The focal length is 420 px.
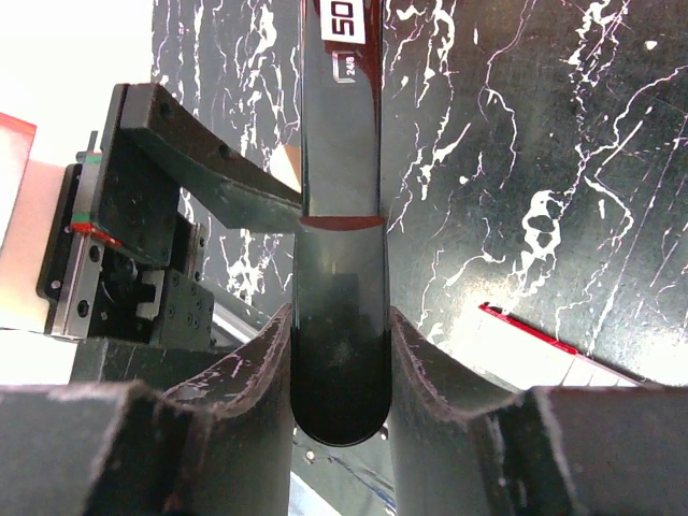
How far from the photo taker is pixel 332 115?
0.122 m

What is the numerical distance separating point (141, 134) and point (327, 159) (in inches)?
3.24

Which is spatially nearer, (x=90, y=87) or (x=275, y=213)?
(x=275, y=213)

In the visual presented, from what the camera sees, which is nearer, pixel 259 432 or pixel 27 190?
pixel 259 432

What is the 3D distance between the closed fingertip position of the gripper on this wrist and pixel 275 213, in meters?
0.085

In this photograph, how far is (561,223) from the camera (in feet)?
0.868

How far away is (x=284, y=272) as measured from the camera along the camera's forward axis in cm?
44.4

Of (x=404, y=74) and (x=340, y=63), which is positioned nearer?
(x=340, y=63)

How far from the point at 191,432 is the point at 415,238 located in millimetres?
301

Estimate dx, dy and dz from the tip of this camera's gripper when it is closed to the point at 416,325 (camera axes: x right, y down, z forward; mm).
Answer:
(58, 32, 197)

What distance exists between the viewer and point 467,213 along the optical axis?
0.999 ft

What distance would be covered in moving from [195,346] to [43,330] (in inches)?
3.01

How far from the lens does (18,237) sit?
0.438ft

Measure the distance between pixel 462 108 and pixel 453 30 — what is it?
5.4 centimetres

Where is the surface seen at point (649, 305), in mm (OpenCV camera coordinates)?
(174, 25, 241)

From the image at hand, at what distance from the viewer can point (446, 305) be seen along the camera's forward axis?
326 millimetres

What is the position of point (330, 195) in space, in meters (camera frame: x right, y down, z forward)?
(-0.005, -0.019, 0.120)

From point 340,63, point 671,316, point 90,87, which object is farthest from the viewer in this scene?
point 90,87

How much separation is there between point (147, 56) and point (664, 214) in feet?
2.001

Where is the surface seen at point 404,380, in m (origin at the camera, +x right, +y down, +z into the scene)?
(0.014, 0.028, 0.102)

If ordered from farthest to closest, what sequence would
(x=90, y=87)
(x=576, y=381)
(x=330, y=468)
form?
(x=90, y=87) → (x=330, y=468) → (x=576, y=381)

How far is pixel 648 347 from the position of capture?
0.244 meters

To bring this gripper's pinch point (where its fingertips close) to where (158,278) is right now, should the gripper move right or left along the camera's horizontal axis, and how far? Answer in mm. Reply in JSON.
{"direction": "left", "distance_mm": 82}

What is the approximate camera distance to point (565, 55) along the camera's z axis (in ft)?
0.817

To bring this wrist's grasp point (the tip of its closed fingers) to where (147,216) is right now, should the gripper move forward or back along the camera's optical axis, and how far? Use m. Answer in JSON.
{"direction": "forward", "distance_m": 0.021}

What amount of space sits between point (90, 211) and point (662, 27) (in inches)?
11.23

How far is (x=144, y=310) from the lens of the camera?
17.9 centimetres
